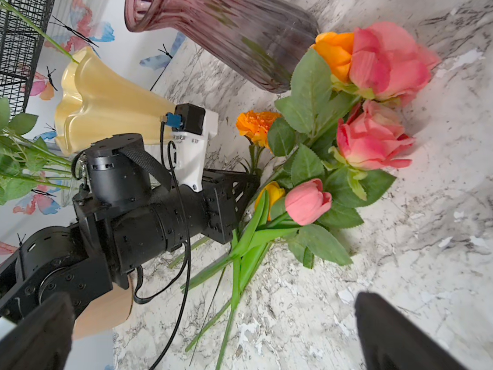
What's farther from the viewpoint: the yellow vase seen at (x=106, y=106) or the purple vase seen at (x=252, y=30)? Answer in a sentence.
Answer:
The yellow vase is further.
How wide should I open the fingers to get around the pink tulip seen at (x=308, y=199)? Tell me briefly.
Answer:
Around 0.039m across.
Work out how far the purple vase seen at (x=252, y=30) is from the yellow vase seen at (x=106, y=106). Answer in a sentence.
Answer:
I get 0.207m.
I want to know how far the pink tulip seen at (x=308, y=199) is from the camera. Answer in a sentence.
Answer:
I'd say 0.285m.
